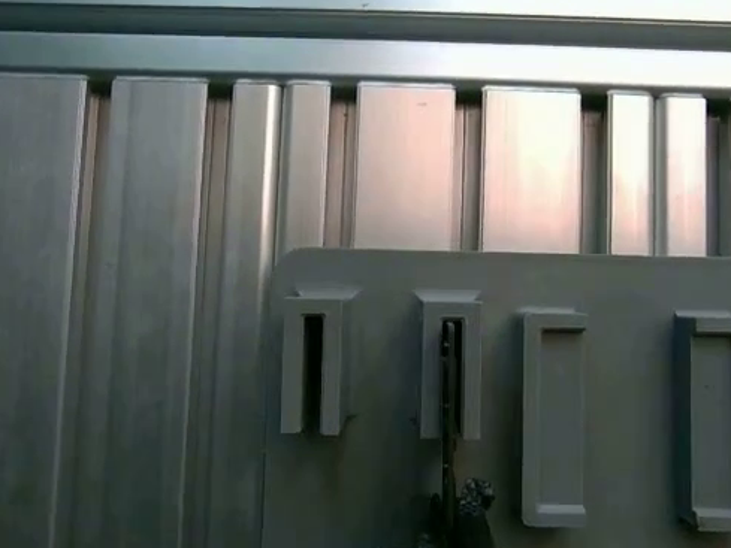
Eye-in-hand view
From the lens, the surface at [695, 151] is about 7.1 inches away.
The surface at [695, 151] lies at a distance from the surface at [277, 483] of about 6.5 inches.
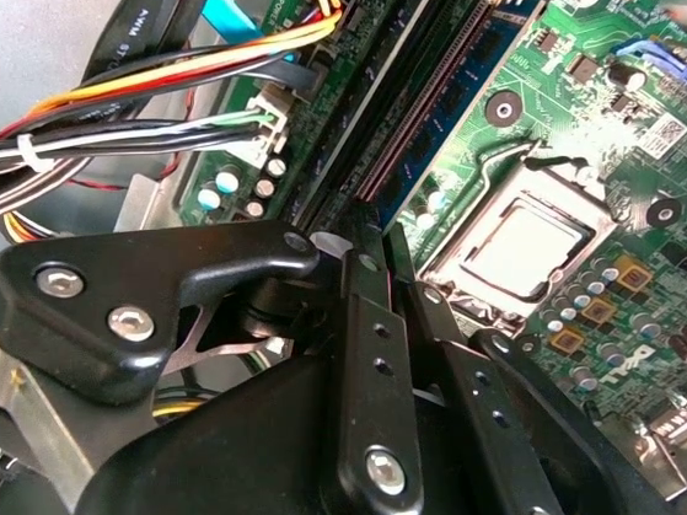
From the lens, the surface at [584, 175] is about 6.6 inches away.
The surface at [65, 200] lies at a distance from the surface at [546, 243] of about 7.4 inches.
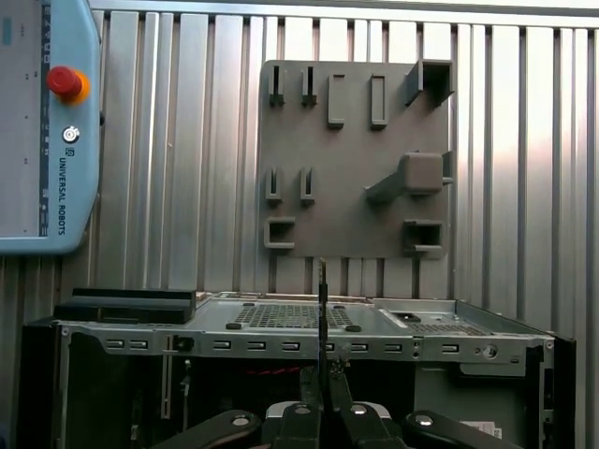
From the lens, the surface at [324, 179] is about 16.0 inches away.
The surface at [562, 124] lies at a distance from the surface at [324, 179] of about 11.0 inches.
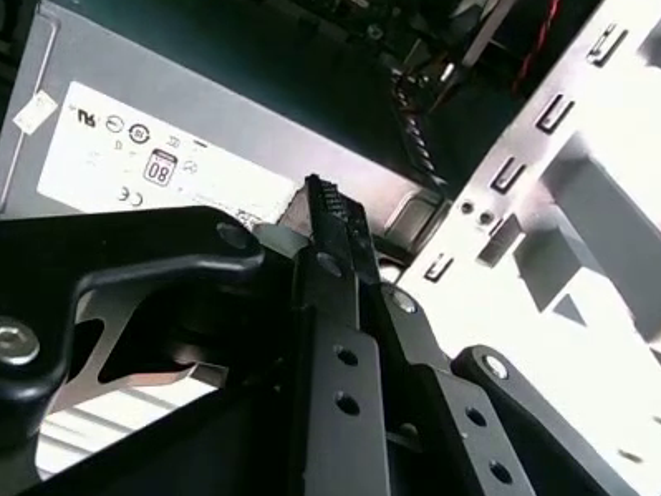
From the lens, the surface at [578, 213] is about 14.6 inches away.
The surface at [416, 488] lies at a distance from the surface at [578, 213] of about 12.3 inches.
